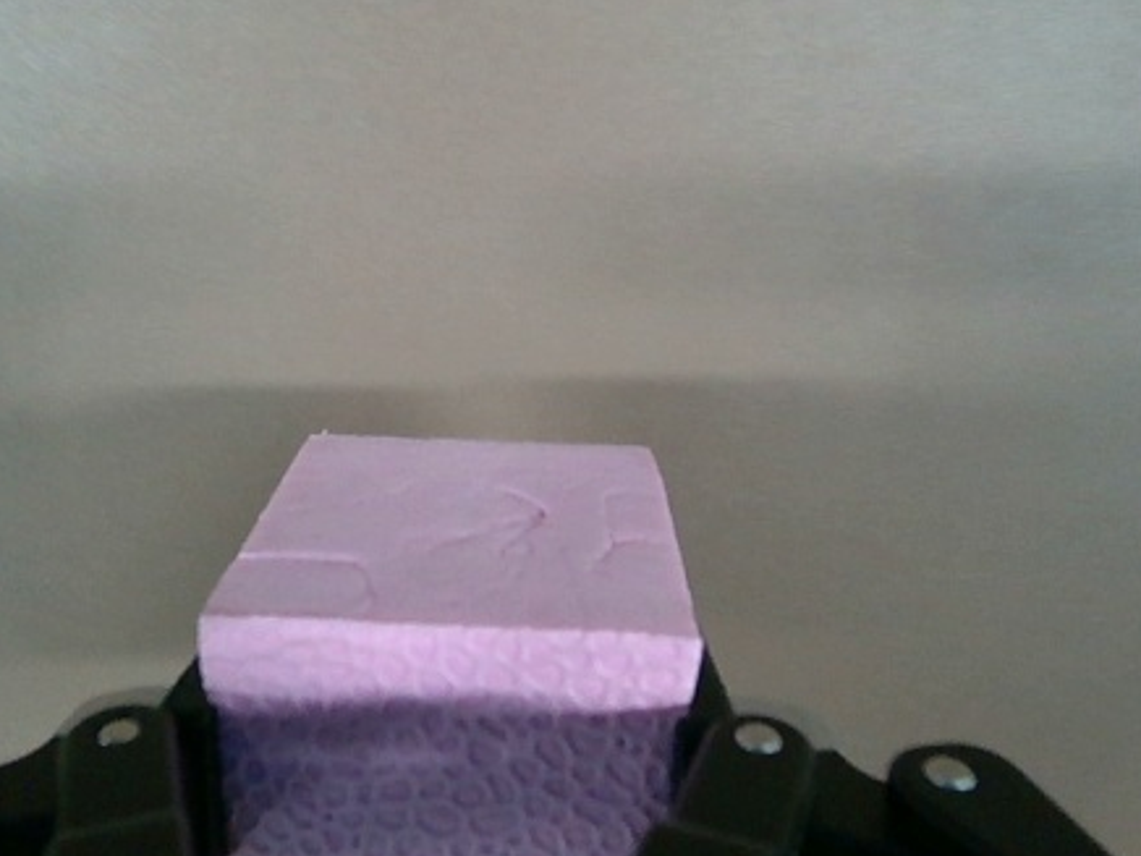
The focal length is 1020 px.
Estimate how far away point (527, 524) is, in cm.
14.4
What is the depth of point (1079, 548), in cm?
28.1
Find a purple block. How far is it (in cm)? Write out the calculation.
Position in the image: (454, 642)
Edge pixels: (205, 670), (694, 670)
Apparent size = 694 − 205 = 489 px
Actual size ≈ 5.8 cm
Depth = focal length × actual size ÷ apparent size = 1020 × 5.8 ÷ 489 = 12.1 cm
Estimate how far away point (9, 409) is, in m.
0.26
